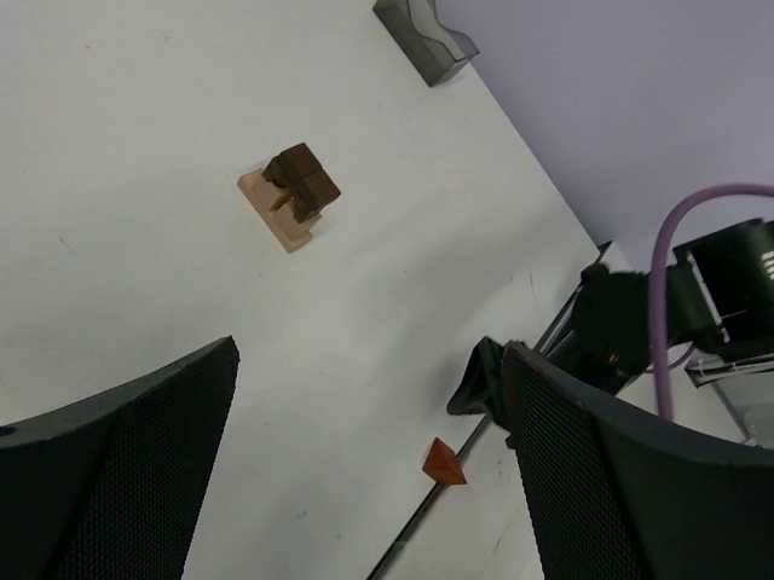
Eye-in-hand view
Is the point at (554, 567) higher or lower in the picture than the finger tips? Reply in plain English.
The point at (554, 567) is lower in the picture.
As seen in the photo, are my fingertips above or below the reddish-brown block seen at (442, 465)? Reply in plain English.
The fingertips appear above the reddish-brown block seen at (442, 465) in the photo.
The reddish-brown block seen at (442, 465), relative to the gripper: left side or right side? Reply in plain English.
To reach the reddish-brown block seen at (442, 465), the hand has to go right.
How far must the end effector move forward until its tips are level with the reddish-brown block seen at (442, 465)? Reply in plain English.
The gripper's remaining advance to be level with the reddish-brown block seen at (442, 465) is 0.093 m.
